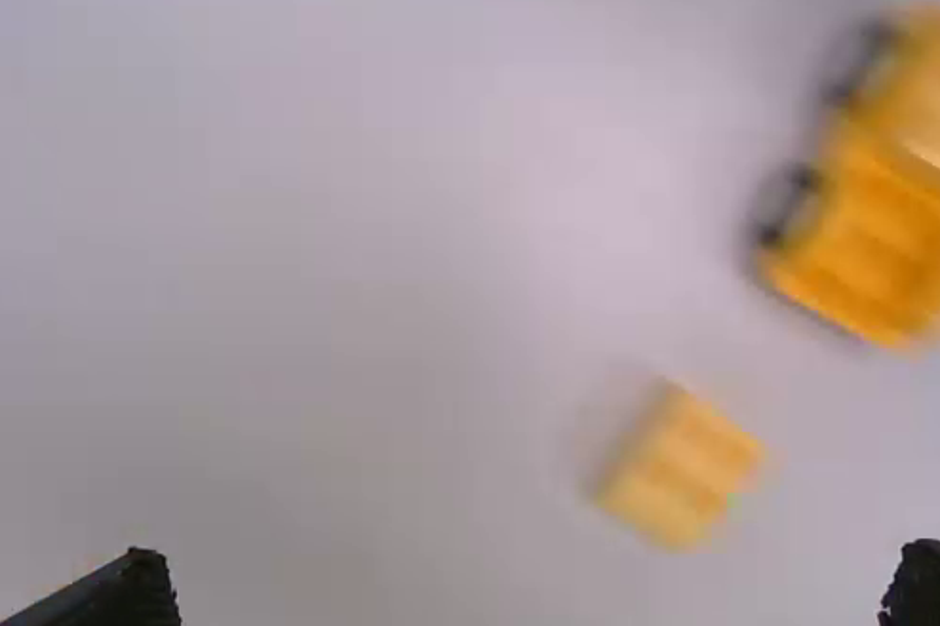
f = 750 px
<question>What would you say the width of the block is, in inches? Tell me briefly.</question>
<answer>It measures about 1.6 in.</answer>
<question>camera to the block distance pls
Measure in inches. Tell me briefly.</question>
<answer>It's roughly 9.0 in from the lens.</answer>
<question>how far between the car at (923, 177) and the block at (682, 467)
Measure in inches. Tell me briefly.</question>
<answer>Around 4.4 in, point to point.</answer>
